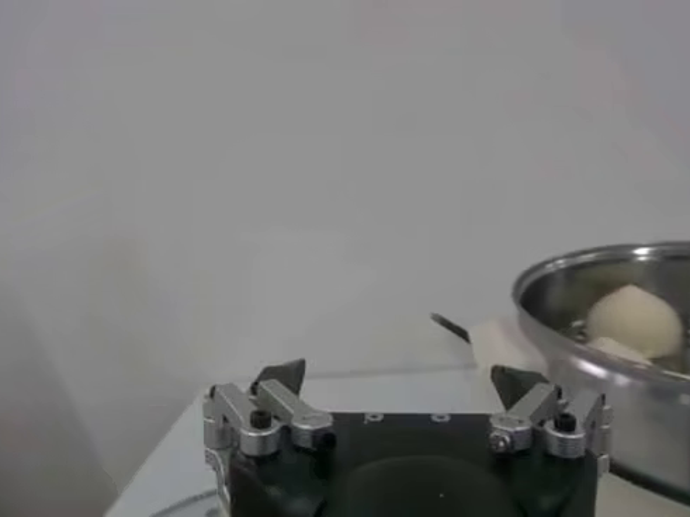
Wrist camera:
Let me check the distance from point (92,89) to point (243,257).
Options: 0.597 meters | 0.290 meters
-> 0.290 meters
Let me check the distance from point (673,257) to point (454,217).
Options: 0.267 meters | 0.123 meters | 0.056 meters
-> 0.267 meters
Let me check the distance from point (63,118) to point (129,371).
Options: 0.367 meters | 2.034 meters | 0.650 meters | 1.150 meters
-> 0.367 meters
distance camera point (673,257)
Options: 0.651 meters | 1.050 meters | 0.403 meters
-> 0.403 meters
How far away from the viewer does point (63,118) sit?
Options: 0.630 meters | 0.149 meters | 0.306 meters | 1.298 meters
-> 0.630 meters
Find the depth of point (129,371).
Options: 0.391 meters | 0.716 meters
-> 0.716 meters
